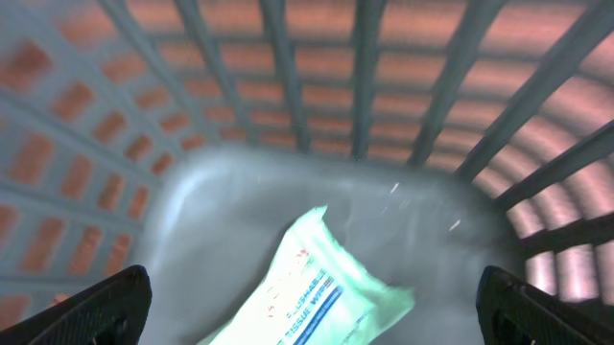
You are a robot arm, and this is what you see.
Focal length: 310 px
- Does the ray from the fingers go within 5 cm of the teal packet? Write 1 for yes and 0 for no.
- 0
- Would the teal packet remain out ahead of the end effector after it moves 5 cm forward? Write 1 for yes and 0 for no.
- 1
